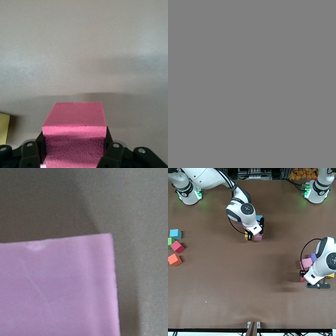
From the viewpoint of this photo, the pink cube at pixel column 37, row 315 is 0.10m away.
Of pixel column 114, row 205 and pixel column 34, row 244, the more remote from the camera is pixel column 114, row 205.
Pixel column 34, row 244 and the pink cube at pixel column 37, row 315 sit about 0.03m from each other.
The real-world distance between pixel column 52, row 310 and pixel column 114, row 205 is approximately 0.08m.
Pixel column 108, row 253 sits 0.10m from the camera.
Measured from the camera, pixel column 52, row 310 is 0.10m away.
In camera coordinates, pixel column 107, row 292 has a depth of 0.10m.
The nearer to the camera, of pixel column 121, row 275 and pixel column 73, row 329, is pixel column 73, row 329.
